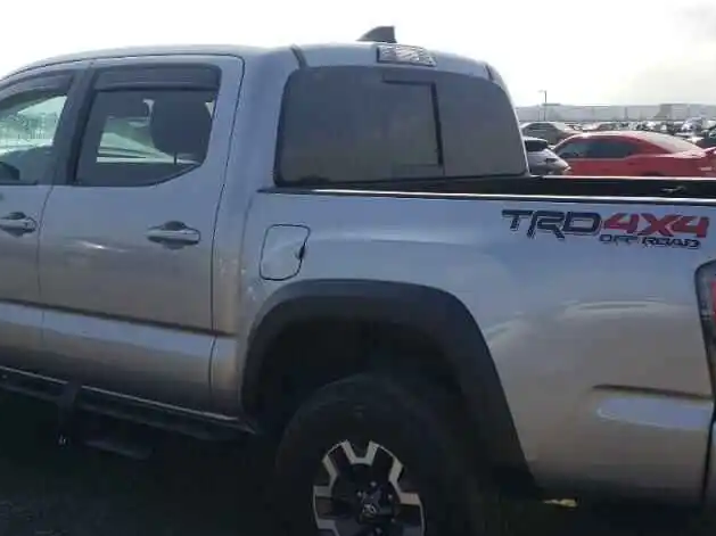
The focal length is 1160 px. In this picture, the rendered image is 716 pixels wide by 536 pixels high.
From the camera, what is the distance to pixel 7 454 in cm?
592

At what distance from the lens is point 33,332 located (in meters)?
5.06

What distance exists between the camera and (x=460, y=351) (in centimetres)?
351

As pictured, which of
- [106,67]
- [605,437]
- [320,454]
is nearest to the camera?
[605,437]

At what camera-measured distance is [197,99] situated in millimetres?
4587

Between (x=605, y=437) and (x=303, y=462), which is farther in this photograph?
(x=303, y=462)

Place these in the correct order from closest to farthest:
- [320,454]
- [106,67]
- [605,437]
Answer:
[605,437]
[320,454]
[106,67]

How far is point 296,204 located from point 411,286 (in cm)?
64

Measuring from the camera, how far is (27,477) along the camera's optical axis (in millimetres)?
5560

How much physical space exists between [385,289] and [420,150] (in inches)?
54.8

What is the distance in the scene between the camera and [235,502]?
206 inches

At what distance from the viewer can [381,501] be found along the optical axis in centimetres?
378

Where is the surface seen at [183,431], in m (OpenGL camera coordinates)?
(-0.68, -0.64, -4.48)

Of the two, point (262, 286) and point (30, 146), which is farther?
point (30, 146)

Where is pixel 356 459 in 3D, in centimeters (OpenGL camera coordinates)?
(0, -63, -381)

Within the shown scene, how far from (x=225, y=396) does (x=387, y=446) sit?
0.87 m

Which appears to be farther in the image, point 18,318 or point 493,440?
point 18,318

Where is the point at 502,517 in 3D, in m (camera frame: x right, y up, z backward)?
(0.46, -0.79, -3.65)

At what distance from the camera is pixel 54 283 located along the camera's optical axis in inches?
194

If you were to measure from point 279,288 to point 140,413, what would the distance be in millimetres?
1007

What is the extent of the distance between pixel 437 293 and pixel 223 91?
1.40 metres

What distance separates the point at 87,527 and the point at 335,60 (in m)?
2.21

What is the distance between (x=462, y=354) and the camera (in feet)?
11.5
